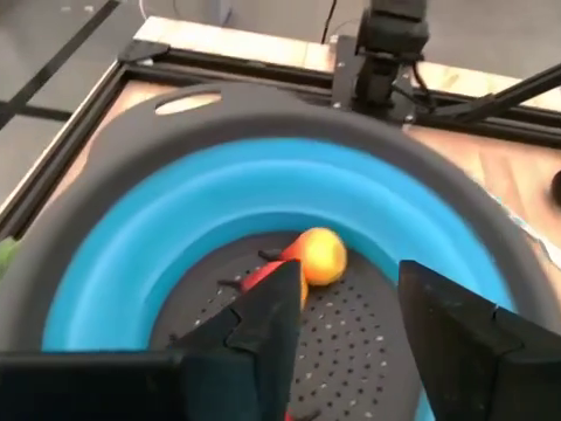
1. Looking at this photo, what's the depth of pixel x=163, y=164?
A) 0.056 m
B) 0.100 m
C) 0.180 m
C)
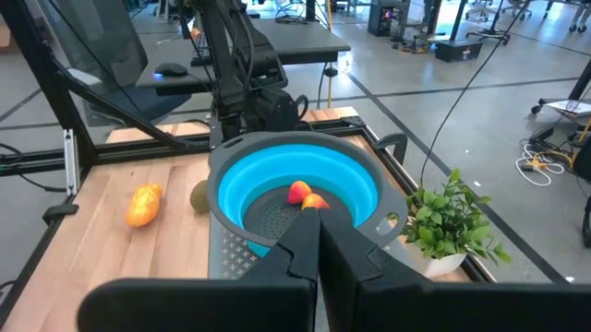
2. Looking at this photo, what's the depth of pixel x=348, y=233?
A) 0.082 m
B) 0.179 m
A)
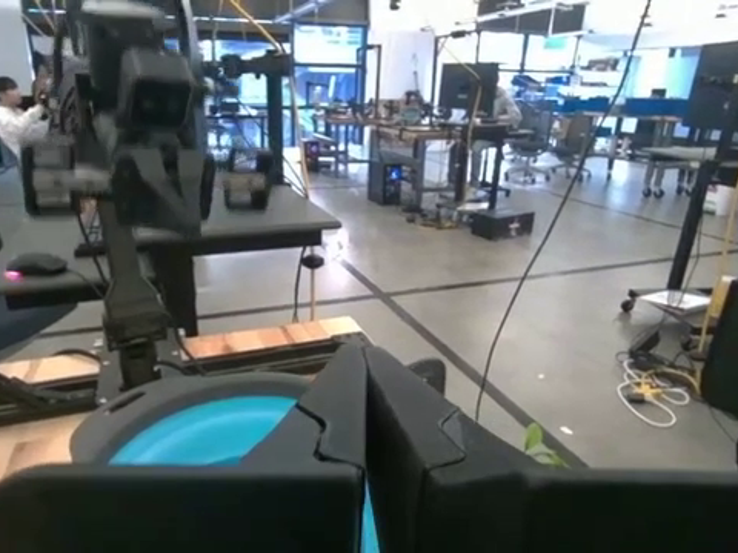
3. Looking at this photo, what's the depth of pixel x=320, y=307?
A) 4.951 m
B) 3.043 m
B)
